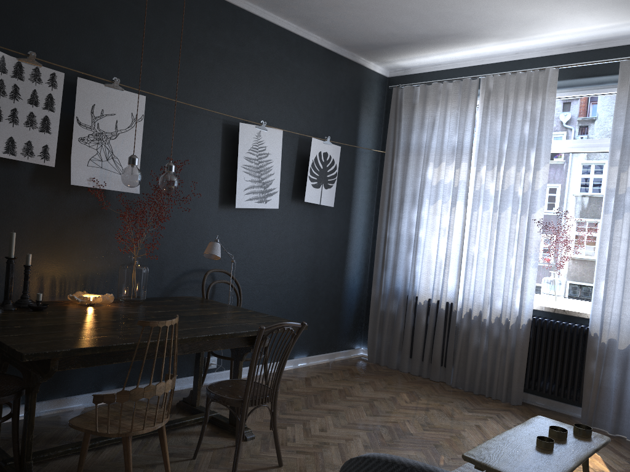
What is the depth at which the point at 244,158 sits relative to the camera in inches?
168

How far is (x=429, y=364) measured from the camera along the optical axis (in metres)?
5.10

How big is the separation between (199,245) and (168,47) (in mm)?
1426

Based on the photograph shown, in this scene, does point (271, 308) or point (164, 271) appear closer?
point (164, 271)

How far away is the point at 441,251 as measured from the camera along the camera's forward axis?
5.05 m

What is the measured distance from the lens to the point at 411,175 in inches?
207

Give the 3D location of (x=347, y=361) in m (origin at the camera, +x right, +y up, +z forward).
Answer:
(0.32, -1.17, 5.48)

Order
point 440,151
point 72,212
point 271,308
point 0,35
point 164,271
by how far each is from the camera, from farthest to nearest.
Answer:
point 440,151 → point 271,308 → point 164,271 → point 72,212 → point 0,35

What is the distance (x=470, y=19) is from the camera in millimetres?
4170

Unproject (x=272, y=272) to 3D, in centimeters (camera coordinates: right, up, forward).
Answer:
(-37, -24, 473)

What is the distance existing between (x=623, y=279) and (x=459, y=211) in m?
1.46

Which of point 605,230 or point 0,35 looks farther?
point 605,230

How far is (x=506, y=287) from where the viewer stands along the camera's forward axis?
456cm

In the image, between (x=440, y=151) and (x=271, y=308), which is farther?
(x=440, y=151)

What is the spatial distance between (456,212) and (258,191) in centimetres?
184

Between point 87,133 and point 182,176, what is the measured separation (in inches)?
31.0

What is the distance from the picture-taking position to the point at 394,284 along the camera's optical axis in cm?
538

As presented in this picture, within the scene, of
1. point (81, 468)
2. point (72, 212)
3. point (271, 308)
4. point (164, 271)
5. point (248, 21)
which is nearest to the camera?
point (81, 468)

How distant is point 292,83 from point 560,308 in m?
2.92

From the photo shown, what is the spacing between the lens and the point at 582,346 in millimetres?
4249

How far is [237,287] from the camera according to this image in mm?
4453

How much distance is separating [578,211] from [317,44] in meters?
2.69

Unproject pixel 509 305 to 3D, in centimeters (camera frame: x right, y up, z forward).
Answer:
(163, -51, 458)
